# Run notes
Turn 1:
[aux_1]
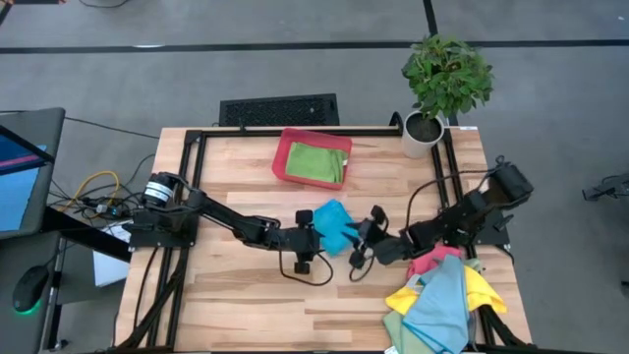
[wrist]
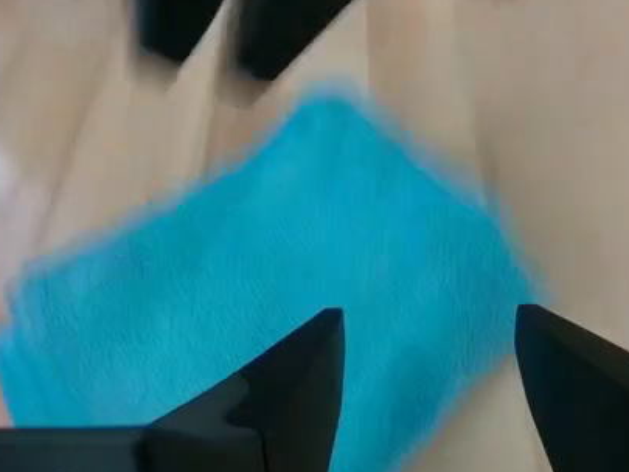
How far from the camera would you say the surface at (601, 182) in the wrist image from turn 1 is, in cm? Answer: 16.8 cm
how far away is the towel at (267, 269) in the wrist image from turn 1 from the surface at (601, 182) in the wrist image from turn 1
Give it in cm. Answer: 12.5 cm
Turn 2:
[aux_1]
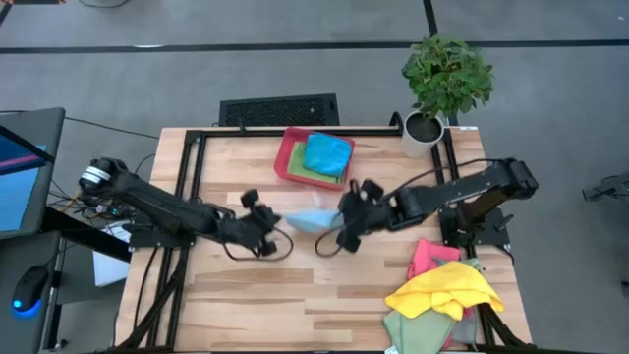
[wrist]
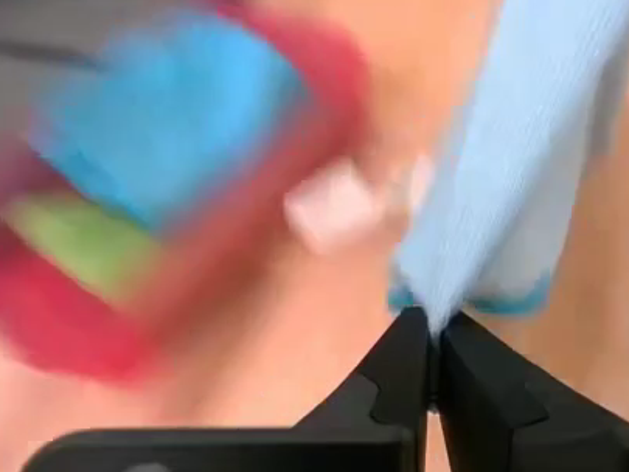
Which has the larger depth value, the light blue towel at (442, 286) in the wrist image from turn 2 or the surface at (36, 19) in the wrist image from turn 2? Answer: The surface at (36, 19) in the wrist image from turn 2
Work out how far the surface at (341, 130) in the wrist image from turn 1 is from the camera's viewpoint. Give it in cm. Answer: 21.2 cm
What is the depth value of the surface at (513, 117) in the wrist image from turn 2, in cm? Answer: 9.8 cm
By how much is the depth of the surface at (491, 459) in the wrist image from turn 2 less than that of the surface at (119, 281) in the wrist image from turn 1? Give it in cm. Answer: 13.8 cm
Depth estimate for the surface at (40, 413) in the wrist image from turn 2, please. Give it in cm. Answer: 31.0 cm
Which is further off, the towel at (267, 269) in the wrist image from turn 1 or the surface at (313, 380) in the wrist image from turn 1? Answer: The towel at (267, 269) in the wrist image from turn 1
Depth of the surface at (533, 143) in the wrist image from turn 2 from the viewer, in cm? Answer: 9.5 cm
